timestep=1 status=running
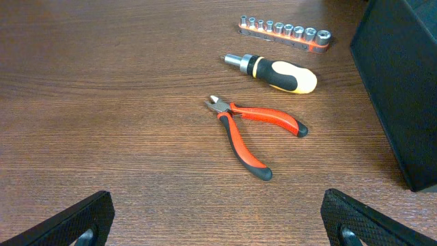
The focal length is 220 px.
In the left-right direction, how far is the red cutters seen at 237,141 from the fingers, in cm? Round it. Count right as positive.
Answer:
2
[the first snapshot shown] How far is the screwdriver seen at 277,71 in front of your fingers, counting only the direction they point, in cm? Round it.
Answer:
16
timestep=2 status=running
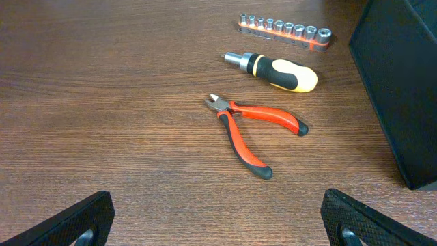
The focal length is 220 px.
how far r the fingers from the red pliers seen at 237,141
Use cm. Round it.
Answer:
12
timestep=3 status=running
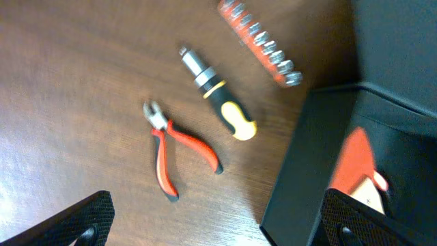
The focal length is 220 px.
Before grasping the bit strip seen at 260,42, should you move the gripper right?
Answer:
Yes
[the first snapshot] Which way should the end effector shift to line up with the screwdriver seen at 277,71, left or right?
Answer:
right
